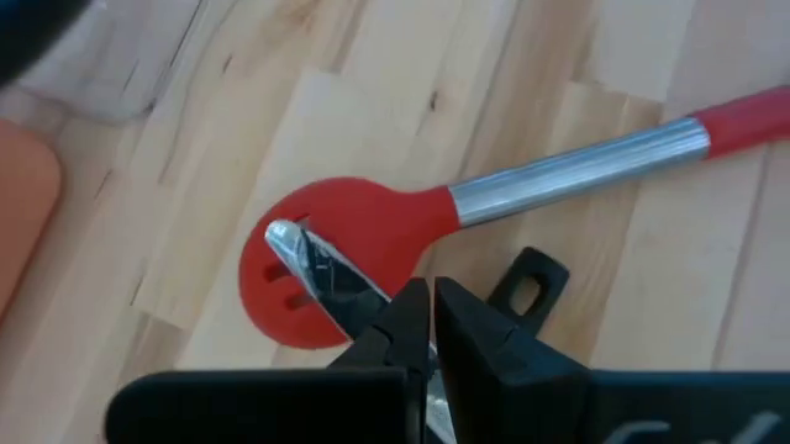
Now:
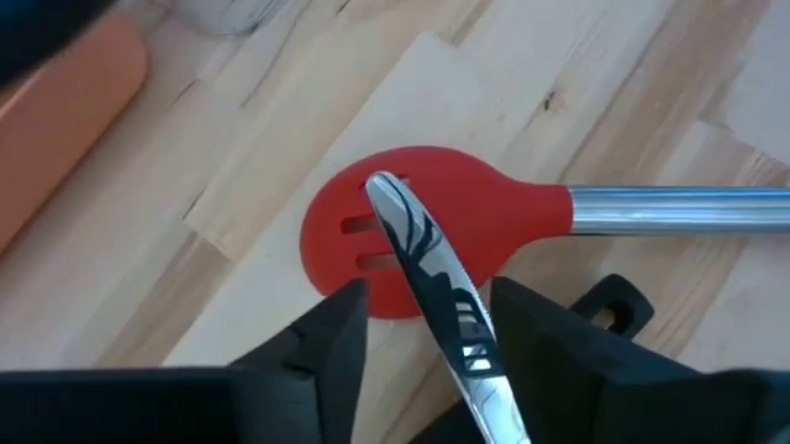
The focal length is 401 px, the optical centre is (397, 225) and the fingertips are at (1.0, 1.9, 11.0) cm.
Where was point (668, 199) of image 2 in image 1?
[546, 170]
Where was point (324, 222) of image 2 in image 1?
[253, 274]
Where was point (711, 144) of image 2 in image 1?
[588, 101]
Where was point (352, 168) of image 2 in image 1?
[268, 215]
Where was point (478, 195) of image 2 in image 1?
[374, 215]
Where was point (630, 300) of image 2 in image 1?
[544, 269]
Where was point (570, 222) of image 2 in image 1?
[458, 218]
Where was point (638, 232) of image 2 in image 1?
[527, 207]
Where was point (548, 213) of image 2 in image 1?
[436, 215]
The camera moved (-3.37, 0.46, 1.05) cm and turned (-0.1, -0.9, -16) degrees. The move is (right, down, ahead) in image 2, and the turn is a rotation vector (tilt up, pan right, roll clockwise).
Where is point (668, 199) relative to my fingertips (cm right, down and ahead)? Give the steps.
Same point in image 1: (546, 170)
Lens distortion: small
Corrected for the turn = (546, 170) rotated by (0.1, 0.9, 16) degrees = (563, 213)
Parallax in x = 563 − 668 = -105 px
Pixels from centre = 563 − 397 = 166 px
Depth = (focal length × move right − pixels from centre × move ahead) ÷ parallax = (401 × (-3.37) − 166 × 1.05) ÷ (-105) = (-1351.37 − 174.3) ÷ (-105) = -1525.67 ÷ (-105) = 14.5 cm
Right of the camera = (x − centre x) × depth ÷ focal length = (668 − 397) × 14.5 ÷ 401 = 9.8 cm
Down from the camera = (y − centre y) × depth ÷ focal length = (199 − 225) × 14.5 ÷ 401 = -0.9 cm
From the fingertips = (right, down, depth) − fingertips = (9.8, -0.9, 14.5) − (1.0, 1.9, 11.0) = (8.8, -2.8, 3.5) cm
Would closing now pinch that exact spot? no
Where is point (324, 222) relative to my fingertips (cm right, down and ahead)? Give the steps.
Same point in image 1: (253, 274)
Lens distortion: small
Corrected for the turn = (253, 274) rotated by (0.1, 0.9, 16) degrees = (252, 233)
Parallax in x = 252 − 324 = -72 px
Pixels from centre = 252 − 397 = -145 px
Depth = (focal length × move right − pixels from centre × move ahead) ÷ parallax = (401 × (-3.37) − (-145) × 1.05) ÷ (-72) = (-1351.37 − (-152.25)) ÷ (-72) = -1199.12 ÷ (-72) = 16.7 cm
Right of the camera = (x − centre x) × depth ÷ focal length = (324 − 397) × 16.7 ÷ 401 = -3.0 cm
Down from the camera = (y − centre y) × depth ÷ focal length = (222 − 225) × 16.7 ÷ 401 = -0.1 cm
From the fingertips = (right, down, depth) − fingertips = (-3.0, -0.1, 16.7) − (1.0, 1.9, 11.0) = (-4.0, -2.0, 5.7) cm
Would closing now pinch that exact spot? no
